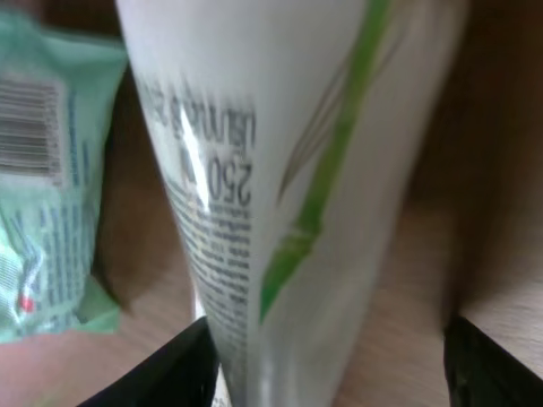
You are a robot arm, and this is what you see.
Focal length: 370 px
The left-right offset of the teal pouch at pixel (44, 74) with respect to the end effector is 68 millimeters to the left.
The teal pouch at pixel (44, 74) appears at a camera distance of 88 millimeters.
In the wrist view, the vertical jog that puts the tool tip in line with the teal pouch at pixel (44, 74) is 63 millimeters up.
